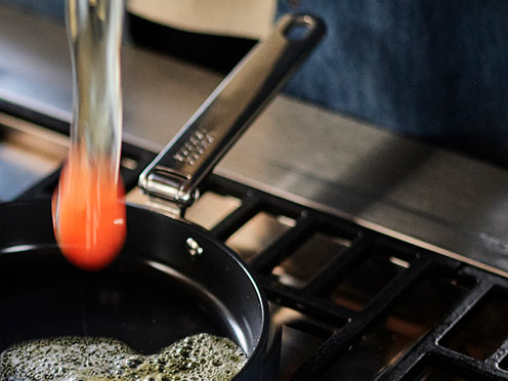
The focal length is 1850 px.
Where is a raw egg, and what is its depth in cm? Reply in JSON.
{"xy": [89, 211], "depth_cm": 97.4}
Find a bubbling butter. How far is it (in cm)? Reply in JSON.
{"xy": [111, 380], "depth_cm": 94.1}
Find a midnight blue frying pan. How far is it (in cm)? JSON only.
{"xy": [46, 297], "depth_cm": 101.0}
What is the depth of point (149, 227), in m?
1.020
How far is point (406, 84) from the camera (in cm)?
121.5
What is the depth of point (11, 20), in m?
1.309
